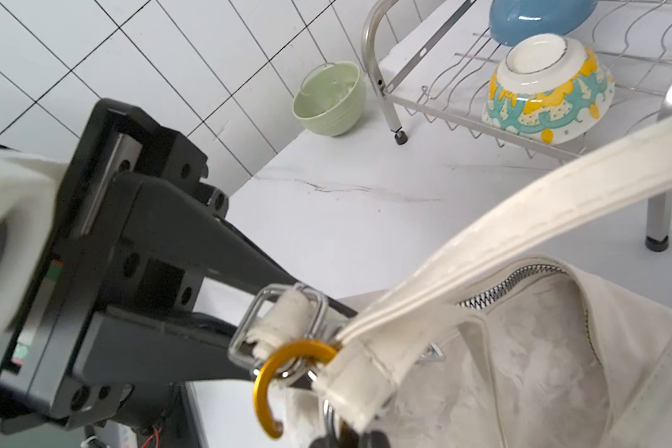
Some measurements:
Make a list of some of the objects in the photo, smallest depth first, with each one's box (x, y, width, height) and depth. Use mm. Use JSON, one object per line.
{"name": "yellow patterned bowl", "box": [482, 34, 133, 111], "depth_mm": 372}
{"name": "green bowl", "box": [292, 62, 73, 75], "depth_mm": 657}

